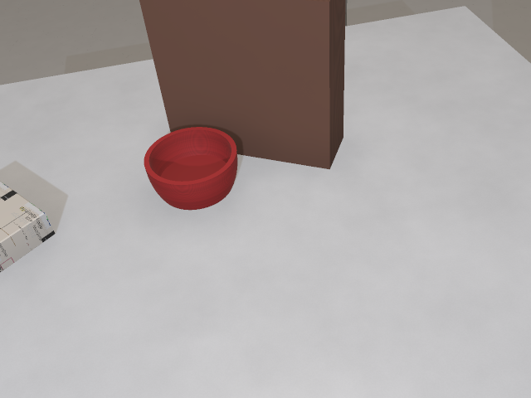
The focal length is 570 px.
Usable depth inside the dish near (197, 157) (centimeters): 2.4
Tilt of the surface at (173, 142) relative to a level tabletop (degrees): 87
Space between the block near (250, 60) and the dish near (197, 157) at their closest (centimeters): 0.9
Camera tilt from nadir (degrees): 48
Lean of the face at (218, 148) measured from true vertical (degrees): 9
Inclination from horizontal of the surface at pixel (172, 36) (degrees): 90
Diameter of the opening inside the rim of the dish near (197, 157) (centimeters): 6.5
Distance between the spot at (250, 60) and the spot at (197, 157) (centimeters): 10.1
